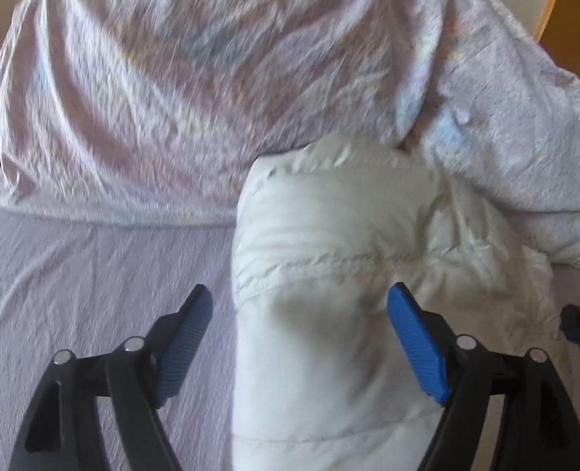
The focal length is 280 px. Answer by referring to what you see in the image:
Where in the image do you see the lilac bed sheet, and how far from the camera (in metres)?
(77,284), 0.208 metres

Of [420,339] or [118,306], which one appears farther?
[118,306]

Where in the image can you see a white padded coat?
(338,284)

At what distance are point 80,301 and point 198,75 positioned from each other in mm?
231

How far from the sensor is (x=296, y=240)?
16.1 cm

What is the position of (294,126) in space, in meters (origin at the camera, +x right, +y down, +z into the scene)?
(0.003, -0.095, 0.229)

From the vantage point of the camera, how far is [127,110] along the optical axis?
0.682 feet

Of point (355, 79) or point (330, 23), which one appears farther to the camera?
point (355, 79)

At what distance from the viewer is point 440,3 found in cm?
18.7

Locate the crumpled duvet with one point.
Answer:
(194, 73)

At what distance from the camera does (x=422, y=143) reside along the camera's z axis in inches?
10.66

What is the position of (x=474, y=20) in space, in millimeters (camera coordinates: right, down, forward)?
(217, -249, 194)

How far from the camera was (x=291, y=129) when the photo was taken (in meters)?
0.23

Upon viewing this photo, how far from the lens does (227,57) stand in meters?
0.20

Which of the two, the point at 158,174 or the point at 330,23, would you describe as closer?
the point at 330,23

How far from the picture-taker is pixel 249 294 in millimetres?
161

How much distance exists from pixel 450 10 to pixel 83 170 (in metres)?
0.46

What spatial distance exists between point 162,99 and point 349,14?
18.9cm

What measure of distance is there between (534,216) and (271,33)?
45.4cm

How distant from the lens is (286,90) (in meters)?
0.22
